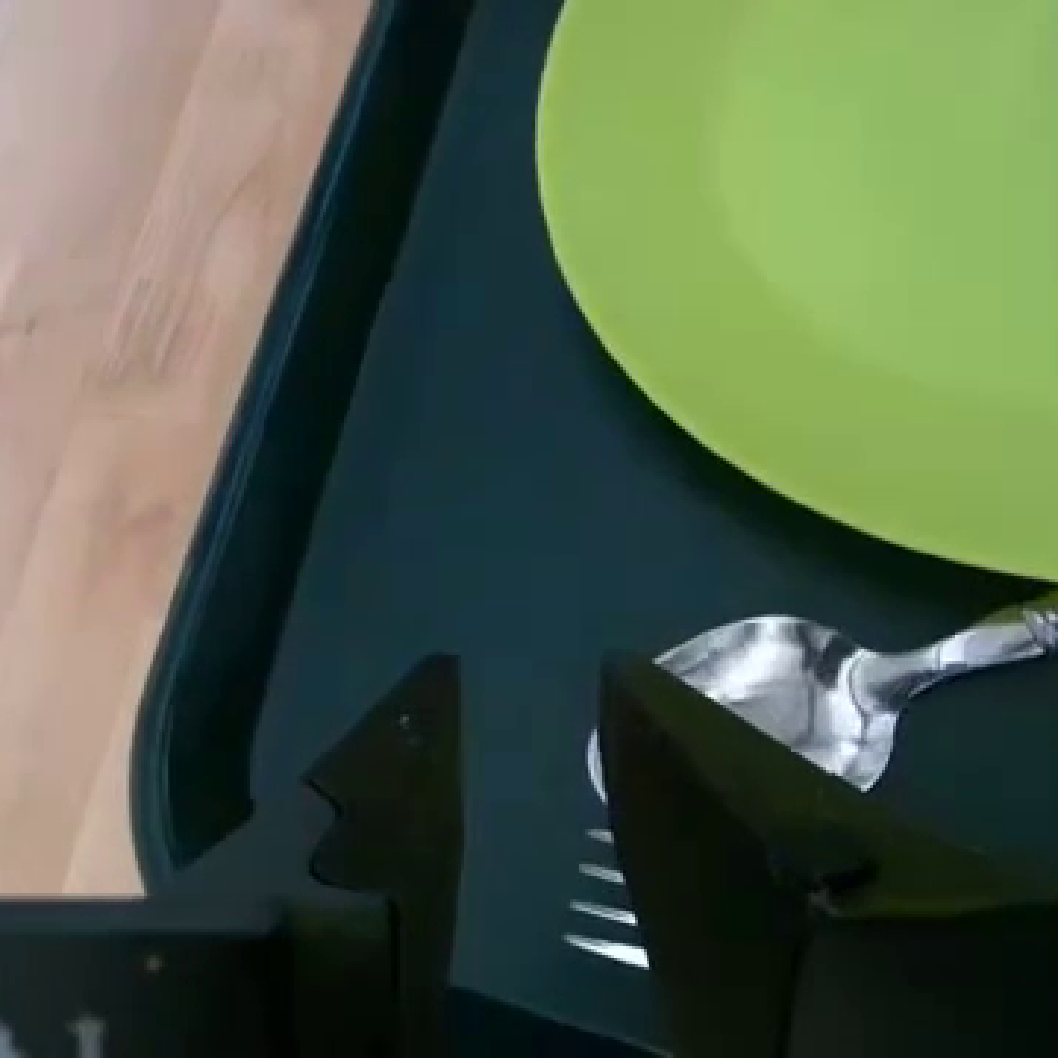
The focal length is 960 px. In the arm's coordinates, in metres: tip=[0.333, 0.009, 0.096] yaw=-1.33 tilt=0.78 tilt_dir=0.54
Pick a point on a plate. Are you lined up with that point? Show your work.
Plate: at (968, 265)
Going straight down, the gripper lands at: (641, 807)
Gap right in the image ≈ 0.086 m
Gap up in the image ≈ 0.116 m
Image right, in the arm's axes = (cos(yaw), sin(yaw)) = (cos(-1.33), sin(-1.33)) = (0.238, -0.971)
Image up, in the arm's axes = (-sin(yaw), cos(yaw)) = (0.971, 0.238)
Move = gap right × image right + gap up × image up = 0.086 × (0.238, -0.971) + 0.116 × (0.971, 0.238) = (0.133, -0.056) m
Goal = tip + move = (0.333, 0.009) + (0.133, -0.056) = (0.466, -0.047) m
Length of the move = √(0.133² + (-0.056)²) = 0.144 m
Lined up (within 0.02 m)? 0.144 ≥ 0.02, so no
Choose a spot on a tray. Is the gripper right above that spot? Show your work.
Tray: at (377, 468)
Going straight down, the gripper lands at: (641, 807)
Gap right in the image ≈ -0.063 m
Gap up in the image ≈ 0.091 m
Image right, in the arm's axes = (cos(yaw), sin(yaw)) = (cos(-1.33), sin(-1.33)) = (0.238, -0.971)
Image up, in the arm's axes = (-sin(yaw), cos(yaw)) = (0.971, 0.238)
Move = gap right × image right + gap up × image up = -0.063 × (0.238, -0.971) + 0.091 × (0.971, 0.238) = (0.073, 0.083) m
Goal = tip + move = (0.333, 0.009) + (0.073, 0.083) = (0.406, 0.092) m
Length of the move = √(0.073² + 0.083²) = 0.111 m
Lined up (within 0.02 m)? 0.111 ≥ 0.02, so no
